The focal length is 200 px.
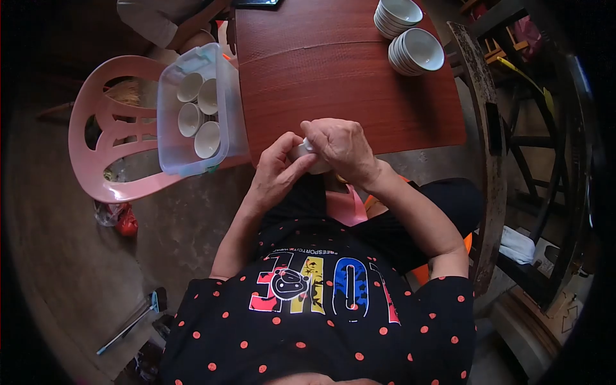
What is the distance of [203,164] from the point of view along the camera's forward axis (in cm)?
40.2

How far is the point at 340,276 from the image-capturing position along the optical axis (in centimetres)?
25.4

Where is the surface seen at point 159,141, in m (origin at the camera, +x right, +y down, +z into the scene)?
(-0.390, -0.126, 0.416)

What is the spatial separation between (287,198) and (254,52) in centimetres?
39.7

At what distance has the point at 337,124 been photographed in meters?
0.24

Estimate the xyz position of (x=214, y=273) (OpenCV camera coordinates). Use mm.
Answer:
(-178, 168, 336)

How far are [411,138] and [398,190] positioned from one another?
9.63 inches

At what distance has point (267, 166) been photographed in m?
0.26

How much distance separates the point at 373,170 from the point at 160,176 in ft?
1.80

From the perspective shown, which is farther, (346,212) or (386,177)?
(346,212)

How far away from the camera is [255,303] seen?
0.684 ft

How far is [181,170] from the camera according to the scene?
1.363ft

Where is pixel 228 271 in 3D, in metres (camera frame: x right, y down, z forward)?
(-0.135, 0.148, 0.313)

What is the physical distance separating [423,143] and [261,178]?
0.40 m

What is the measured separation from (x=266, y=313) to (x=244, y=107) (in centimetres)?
43.3

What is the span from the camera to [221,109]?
14.92 inches

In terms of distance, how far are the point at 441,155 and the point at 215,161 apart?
107.2 cm

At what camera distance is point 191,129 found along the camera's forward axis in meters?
0.49

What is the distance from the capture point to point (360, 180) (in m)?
0.26
